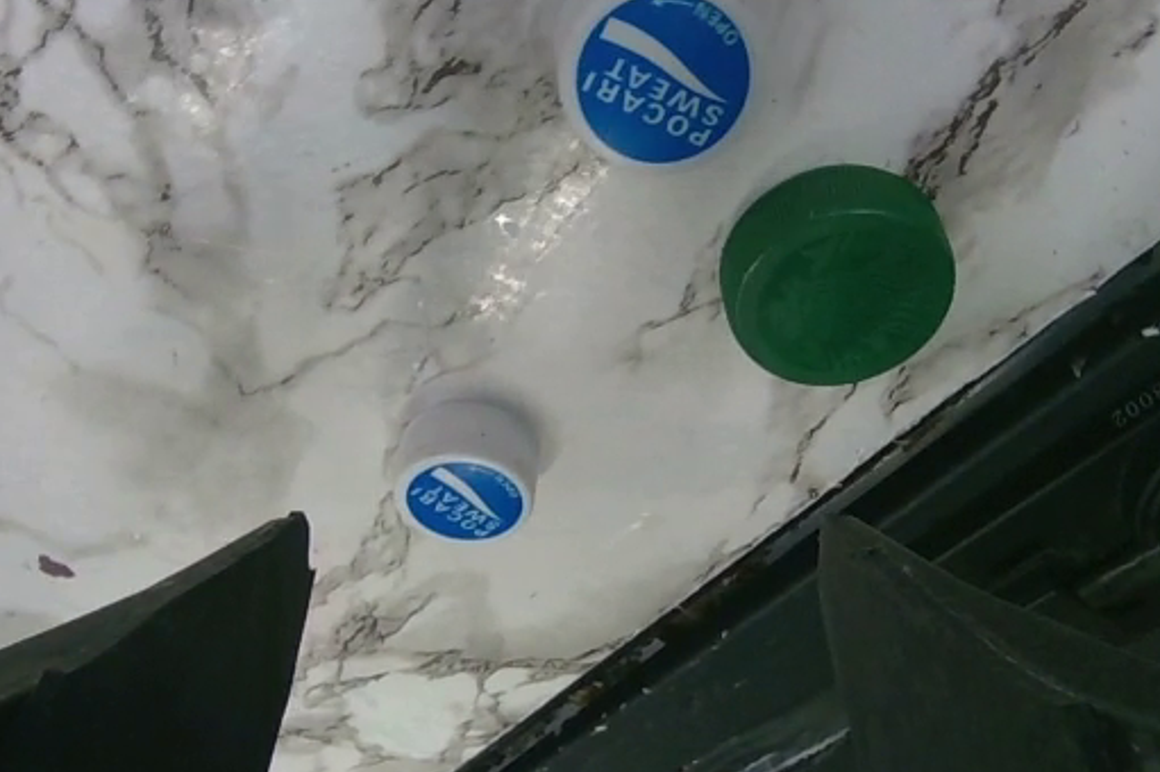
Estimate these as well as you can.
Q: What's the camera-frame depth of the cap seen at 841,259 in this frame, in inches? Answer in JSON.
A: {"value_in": 5.9}
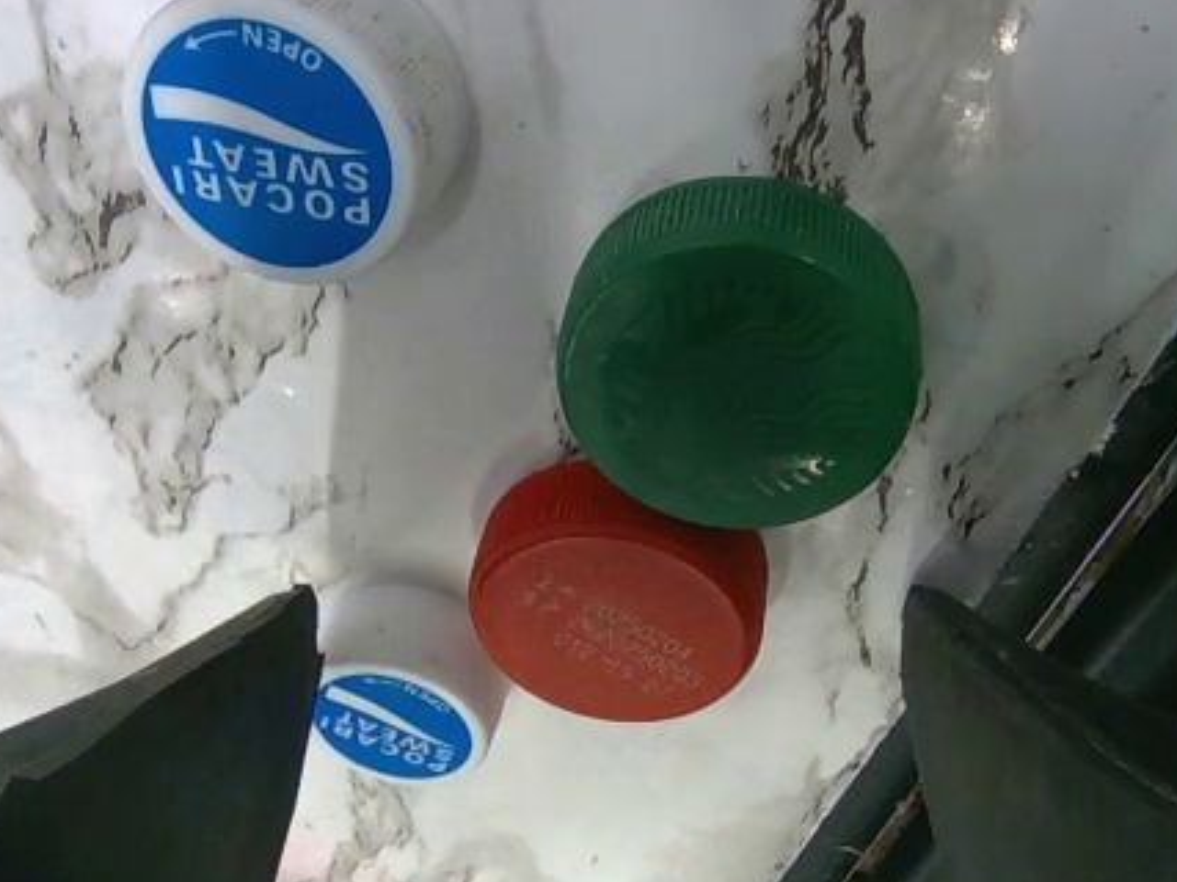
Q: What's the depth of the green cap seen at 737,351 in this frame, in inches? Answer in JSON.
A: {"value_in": 4.5}
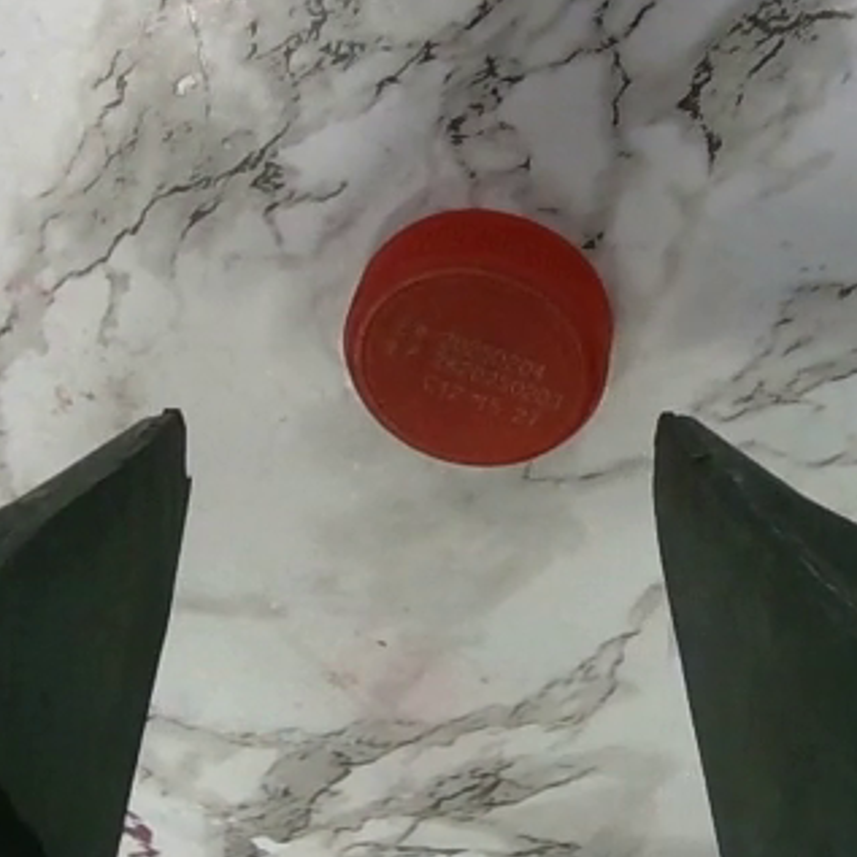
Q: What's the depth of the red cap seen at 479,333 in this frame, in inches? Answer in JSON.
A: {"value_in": 6.0}
